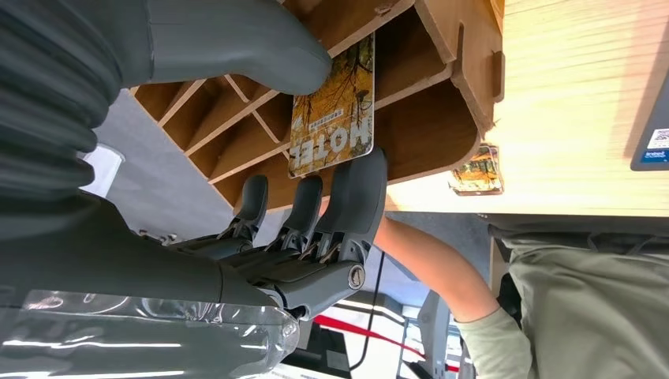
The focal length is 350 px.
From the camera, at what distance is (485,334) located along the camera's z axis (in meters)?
0.56

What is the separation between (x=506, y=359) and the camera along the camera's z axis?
21.96 inches

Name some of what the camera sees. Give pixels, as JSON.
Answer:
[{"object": "card", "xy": [331, 118]}]
